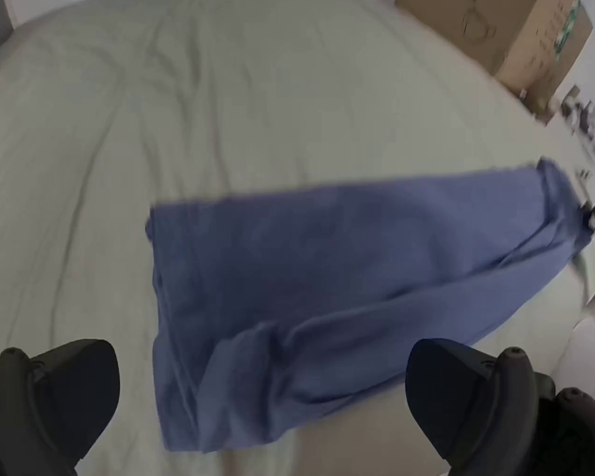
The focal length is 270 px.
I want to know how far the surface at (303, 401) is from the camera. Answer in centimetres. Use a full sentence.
From the viewpoint of this photo, the surface at (303, 401) is 13.8 centimetres away.

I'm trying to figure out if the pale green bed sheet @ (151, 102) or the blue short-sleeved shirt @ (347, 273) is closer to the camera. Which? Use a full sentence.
Between the blue short-sleeved shirt @ (347, 273) and the pale green bed sheet @ (151, 102), the nearer to the camera turns out to be the blue short-sleeved shirt.

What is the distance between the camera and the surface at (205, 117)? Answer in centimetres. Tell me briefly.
The depth of the surface at (205, 117) is 22.4 centimetres.

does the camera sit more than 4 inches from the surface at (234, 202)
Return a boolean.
True

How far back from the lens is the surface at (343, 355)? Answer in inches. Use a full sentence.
Along the camera's viewing axis, the surface at (343, 355) is 6.1 inches out.

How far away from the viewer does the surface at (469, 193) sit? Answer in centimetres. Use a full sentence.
The estimated depth of the surface at (469, 193) from the camera is 26.1 centimetres.

